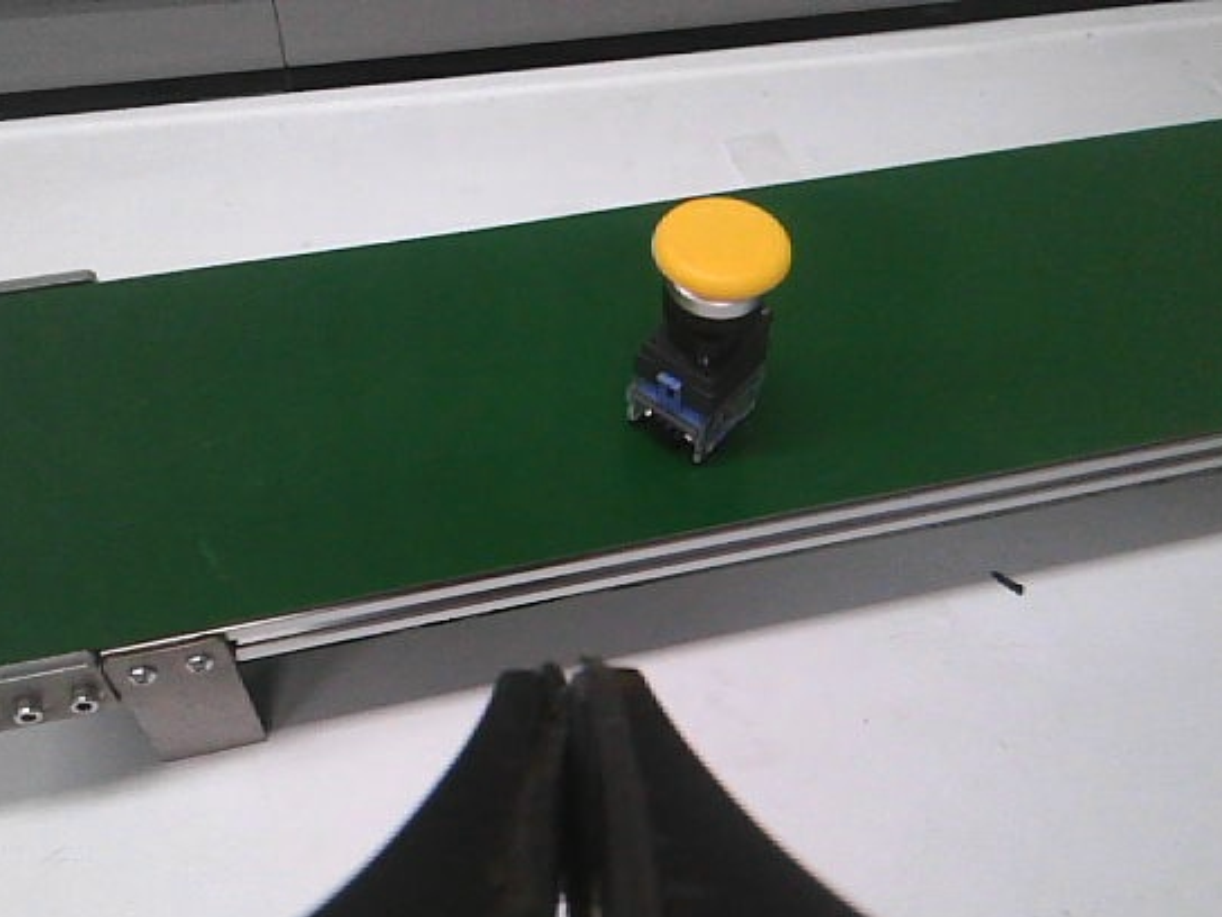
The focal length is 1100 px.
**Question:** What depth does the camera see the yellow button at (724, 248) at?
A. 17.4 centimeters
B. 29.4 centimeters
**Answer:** B

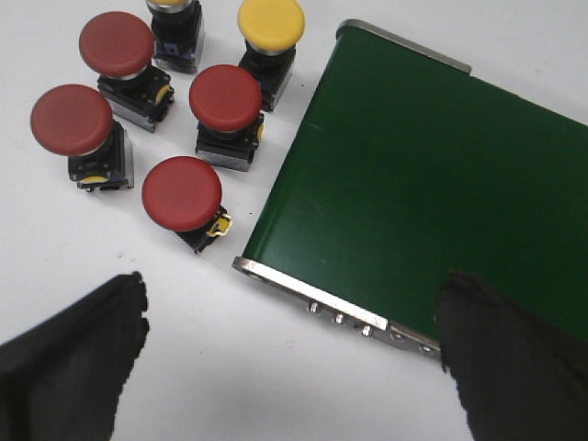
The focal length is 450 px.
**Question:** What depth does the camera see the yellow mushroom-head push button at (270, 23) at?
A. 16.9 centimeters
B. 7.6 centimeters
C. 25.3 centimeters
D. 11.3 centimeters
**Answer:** C

